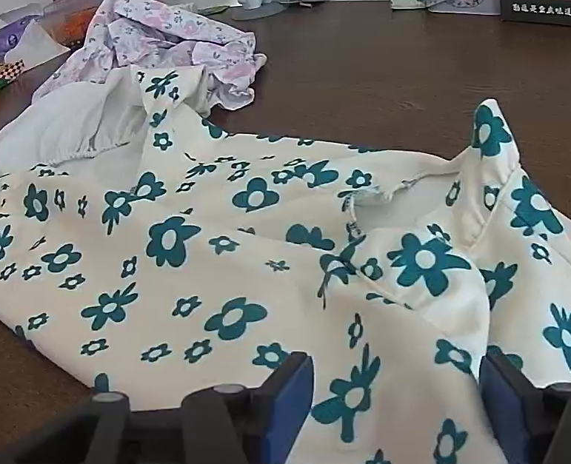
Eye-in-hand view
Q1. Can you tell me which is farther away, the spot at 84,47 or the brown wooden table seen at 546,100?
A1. I think the spot at 84,47.

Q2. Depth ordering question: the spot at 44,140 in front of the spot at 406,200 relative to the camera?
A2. no

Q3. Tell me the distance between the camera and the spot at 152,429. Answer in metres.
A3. Around 0.090 meters.

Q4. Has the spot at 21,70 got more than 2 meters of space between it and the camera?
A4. no

